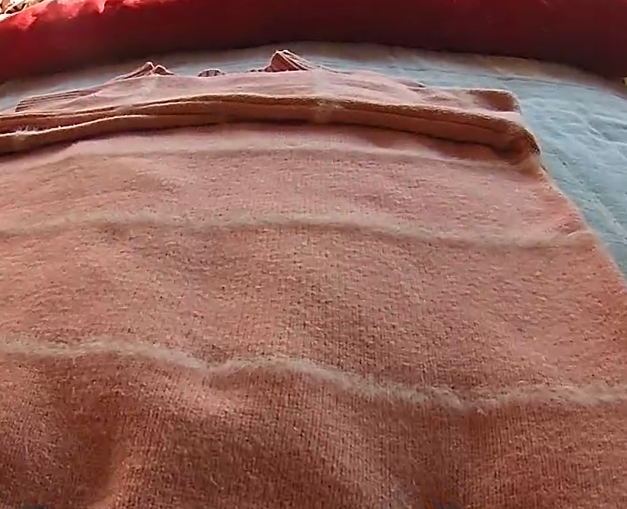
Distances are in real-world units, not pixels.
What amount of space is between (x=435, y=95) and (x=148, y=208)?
285mm

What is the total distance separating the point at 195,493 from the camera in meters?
0.139

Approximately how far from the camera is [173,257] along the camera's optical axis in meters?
0.233

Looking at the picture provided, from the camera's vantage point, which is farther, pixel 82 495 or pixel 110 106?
pixel 110 106

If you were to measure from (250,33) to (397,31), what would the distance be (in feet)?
0.646

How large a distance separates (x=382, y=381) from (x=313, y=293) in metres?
0.048

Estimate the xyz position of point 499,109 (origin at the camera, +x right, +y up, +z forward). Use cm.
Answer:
(15.3, 12.5, 45.3)

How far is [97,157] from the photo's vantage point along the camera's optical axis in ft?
1.092

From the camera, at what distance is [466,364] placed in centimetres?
18.4

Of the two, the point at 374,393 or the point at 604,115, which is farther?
the point at 604,115

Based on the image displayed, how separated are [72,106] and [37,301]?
273 mm

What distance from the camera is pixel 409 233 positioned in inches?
10.01

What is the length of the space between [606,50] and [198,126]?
0.693 m

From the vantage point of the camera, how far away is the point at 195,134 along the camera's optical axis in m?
0.370

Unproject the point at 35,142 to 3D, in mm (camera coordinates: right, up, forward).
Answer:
(-194, 88, 378)

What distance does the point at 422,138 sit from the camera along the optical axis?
0.361 m

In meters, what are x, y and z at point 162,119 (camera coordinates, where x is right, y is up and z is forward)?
(-0.101, 0.097, 0.387)

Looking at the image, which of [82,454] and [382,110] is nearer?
[82,454]

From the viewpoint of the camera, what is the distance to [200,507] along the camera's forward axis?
0.136 meters

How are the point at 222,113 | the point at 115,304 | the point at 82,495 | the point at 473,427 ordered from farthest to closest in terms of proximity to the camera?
the point at 222,113, the point at 115,304, the point at 473,427, the point at 82,495

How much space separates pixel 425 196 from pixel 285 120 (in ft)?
0.449

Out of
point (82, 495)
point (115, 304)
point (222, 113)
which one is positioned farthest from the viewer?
point (222, 113)

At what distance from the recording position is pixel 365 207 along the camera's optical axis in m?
0.273
